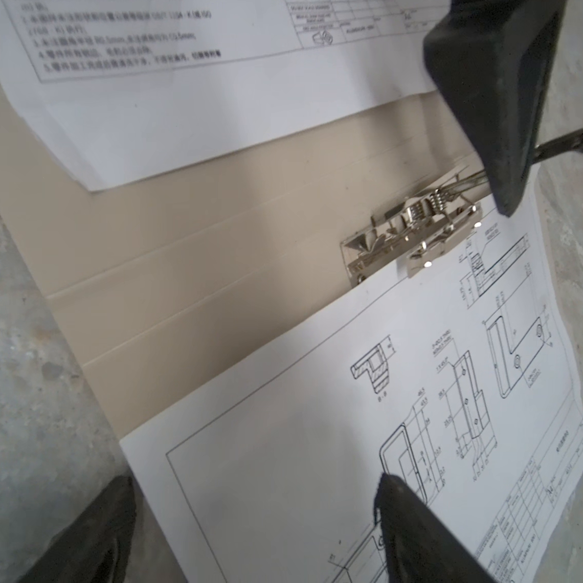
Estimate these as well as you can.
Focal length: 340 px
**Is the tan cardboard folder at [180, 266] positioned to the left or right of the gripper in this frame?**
left

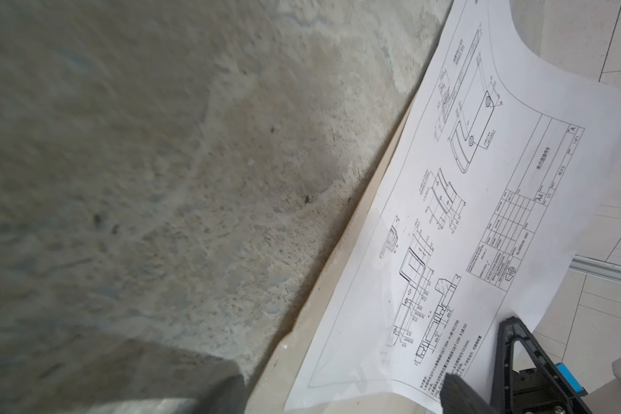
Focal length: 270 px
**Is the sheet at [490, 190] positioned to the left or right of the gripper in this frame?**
right

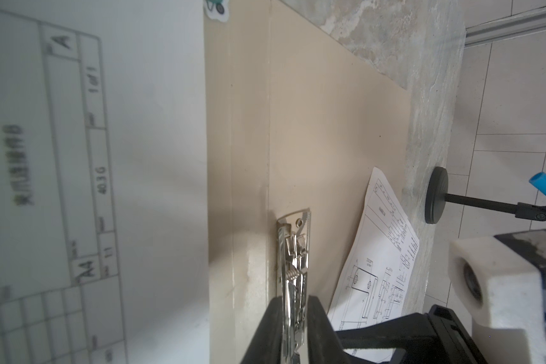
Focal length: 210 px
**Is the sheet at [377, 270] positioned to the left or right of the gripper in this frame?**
right

